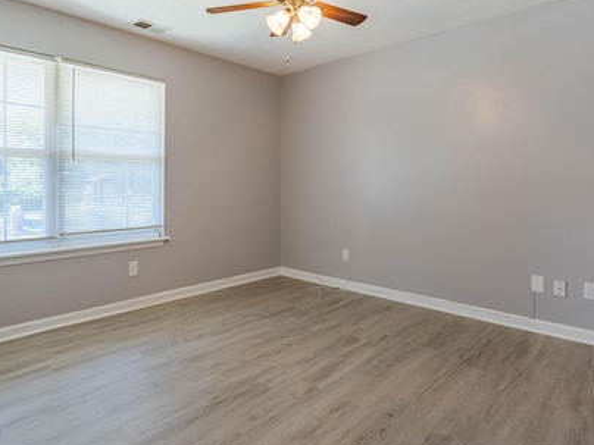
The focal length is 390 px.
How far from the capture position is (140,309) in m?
3.76

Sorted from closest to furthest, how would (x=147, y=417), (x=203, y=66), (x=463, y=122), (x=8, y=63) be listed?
(x=147, y=417) → (x=8, y=63) → (x=463, y=122) → (x=203, y=66)

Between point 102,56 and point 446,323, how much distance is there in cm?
385

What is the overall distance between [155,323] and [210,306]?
2.01 feet

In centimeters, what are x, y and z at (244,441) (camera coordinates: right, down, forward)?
(-25, 102, 192)

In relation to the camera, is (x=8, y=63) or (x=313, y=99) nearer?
(x=8, y=63)

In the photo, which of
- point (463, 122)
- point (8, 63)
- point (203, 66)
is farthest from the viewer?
point (203, 66)

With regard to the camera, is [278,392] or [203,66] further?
[203,66]

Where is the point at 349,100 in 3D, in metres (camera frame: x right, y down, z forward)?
(0.59, -1.40, 4.33)

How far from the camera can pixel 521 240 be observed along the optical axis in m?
3.28

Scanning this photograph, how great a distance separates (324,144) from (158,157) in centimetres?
191

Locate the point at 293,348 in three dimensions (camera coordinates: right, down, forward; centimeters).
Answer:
(-3, 91, 293)

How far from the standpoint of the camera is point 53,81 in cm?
312

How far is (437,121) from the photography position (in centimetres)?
367

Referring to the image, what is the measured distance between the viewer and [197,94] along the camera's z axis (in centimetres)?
413

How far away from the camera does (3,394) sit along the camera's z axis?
7.54 feet

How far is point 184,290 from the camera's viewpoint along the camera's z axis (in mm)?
4168

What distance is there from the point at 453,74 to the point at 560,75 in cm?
86

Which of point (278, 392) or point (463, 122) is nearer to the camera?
point (278, 392)

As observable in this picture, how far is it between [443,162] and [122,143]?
9.99ft

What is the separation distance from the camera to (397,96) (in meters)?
3.93

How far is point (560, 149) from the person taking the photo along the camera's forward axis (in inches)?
119

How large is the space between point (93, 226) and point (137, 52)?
5.62 ft
